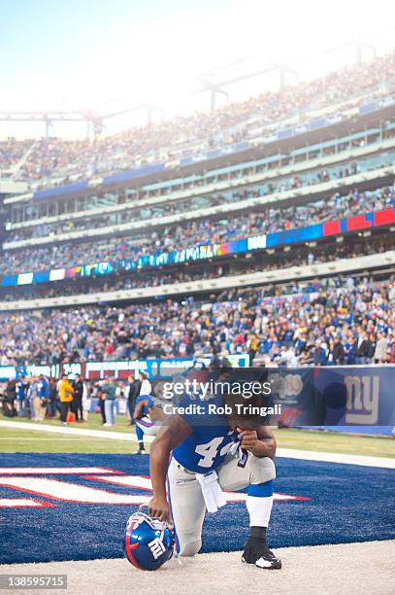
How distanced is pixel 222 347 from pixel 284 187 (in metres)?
19.2

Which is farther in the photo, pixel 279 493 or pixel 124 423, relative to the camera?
pixel 124 423

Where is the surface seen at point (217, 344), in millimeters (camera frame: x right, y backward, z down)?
(895, -34031, 2067)

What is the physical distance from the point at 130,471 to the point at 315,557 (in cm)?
608

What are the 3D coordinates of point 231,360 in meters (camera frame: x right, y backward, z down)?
(1.31, -29.91, 2.42)

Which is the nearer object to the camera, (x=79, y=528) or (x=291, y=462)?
(x=79, y=528)

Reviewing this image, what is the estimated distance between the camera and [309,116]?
4872cm

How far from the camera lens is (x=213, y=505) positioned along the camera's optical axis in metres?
5.21

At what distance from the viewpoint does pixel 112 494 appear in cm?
870

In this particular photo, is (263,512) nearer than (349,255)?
Yes

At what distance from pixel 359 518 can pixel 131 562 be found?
3276 millimetres

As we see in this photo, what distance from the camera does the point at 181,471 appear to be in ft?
17.6

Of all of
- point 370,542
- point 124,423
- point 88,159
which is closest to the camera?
point 370,542

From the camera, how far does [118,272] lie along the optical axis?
54.7 metres

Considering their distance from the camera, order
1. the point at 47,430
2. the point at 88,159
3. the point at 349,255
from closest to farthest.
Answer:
the point at 47,430
the point at 349,255
the point at 88,159

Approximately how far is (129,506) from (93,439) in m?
10.5

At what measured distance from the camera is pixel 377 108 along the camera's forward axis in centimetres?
4281

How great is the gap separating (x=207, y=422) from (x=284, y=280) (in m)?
41.6

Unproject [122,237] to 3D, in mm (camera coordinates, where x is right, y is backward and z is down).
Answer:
(-5729, -59406, -4576)

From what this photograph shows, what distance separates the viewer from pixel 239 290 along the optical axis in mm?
49156

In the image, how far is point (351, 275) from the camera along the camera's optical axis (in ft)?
139

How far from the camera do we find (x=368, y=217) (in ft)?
130

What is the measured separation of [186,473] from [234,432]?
1.61ft
